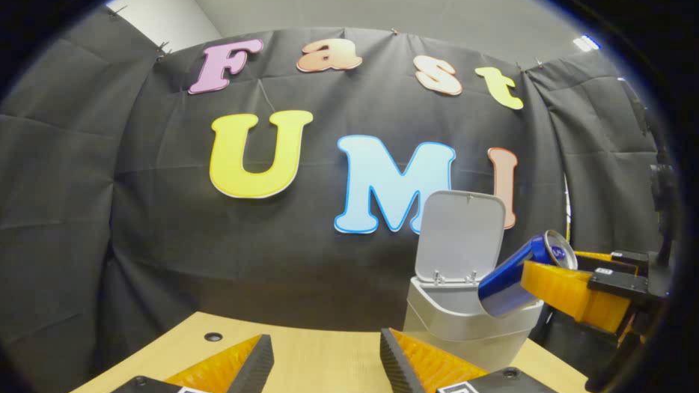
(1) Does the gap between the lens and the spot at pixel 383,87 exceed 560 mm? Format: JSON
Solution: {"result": true}
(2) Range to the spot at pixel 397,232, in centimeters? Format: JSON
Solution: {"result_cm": 76.9}
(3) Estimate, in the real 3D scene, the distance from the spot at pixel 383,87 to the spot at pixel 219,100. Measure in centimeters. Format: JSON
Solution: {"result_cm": 64.2}
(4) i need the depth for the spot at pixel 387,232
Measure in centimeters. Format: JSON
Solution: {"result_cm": 76.7}
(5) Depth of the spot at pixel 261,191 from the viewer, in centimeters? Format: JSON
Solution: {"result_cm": 73.3}
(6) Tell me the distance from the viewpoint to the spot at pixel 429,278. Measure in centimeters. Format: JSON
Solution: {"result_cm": 48.7}
